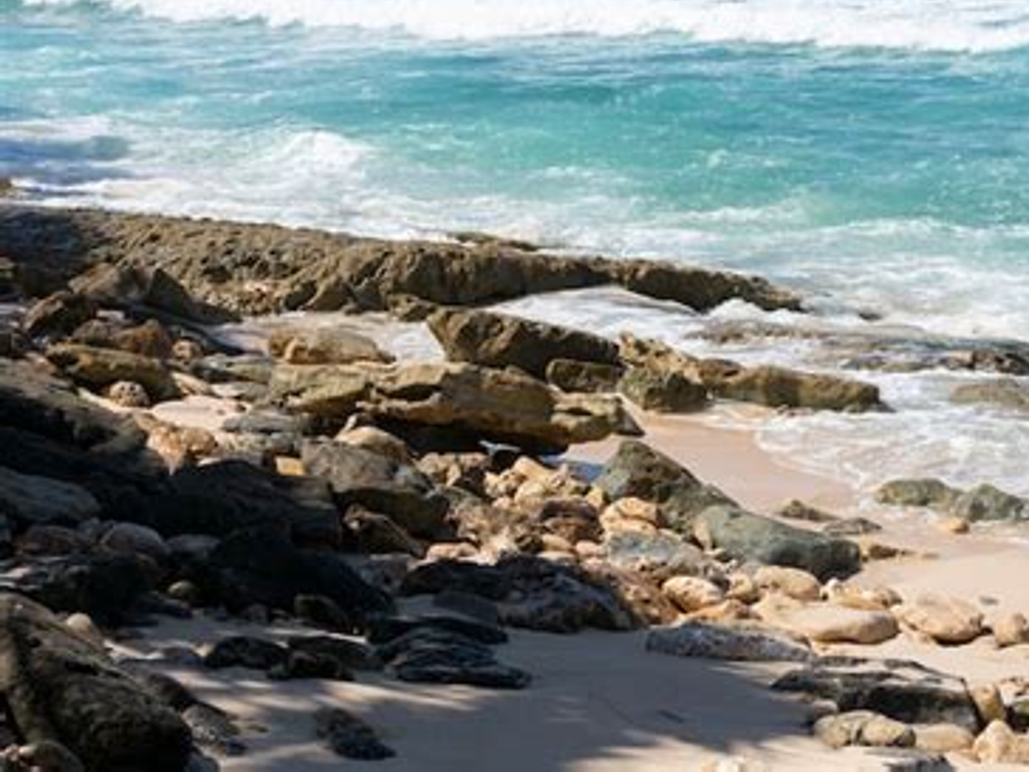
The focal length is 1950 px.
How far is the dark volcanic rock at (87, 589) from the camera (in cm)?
526.6
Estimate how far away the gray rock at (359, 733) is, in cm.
452.3
